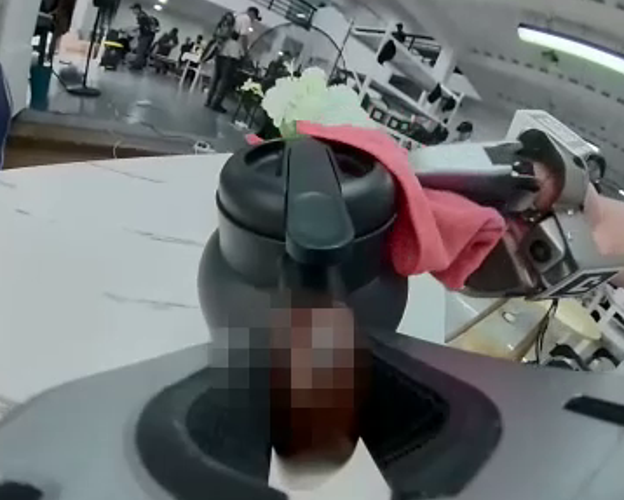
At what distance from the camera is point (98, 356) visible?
0.200 metres

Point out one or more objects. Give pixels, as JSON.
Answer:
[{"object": "kettle", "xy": [291, 229]}, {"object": "cloth", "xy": [424, 218]}]

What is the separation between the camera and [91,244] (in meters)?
0.285

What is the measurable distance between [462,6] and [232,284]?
155.07 inches

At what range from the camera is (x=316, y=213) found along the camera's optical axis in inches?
3.68

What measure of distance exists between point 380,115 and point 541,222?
10.356ft

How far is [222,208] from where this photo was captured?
0.110 metres

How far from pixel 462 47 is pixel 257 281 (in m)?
5.032

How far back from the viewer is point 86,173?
38.3 cm

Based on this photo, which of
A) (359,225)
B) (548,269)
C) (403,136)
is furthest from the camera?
(403,136)

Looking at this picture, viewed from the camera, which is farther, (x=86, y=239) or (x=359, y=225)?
(x=86, y=239)

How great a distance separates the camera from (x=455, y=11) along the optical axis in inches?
88.19

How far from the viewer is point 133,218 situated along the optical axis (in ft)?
1.180

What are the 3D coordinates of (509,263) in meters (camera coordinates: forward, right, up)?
(0.176, 0.150, -0.016)

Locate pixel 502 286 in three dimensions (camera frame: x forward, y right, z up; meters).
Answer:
(0.183, 0.149, -0.034)

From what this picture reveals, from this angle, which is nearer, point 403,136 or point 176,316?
point 176,316

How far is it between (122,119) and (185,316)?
9.114ft

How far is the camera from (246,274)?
11.6 cm
